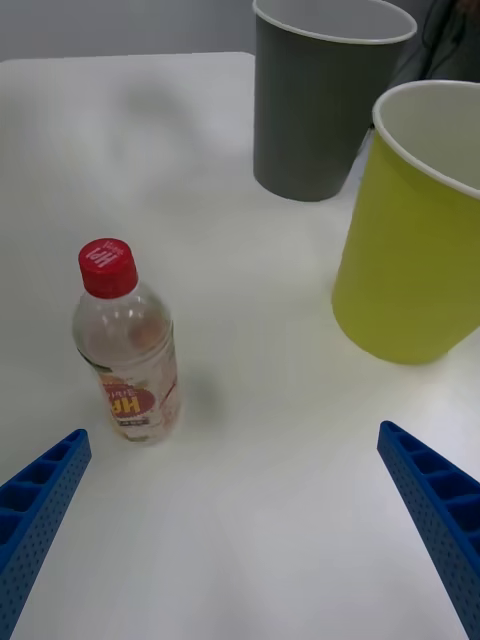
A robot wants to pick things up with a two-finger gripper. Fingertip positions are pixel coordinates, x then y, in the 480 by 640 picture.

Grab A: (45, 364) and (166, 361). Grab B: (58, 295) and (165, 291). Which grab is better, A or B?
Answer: B

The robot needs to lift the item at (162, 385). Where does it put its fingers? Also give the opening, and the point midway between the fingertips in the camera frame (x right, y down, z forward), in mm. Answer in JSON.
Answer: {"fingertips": [[64, 330], [169, 269]], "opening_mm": 76, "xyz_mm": [-71, -15, 242]}

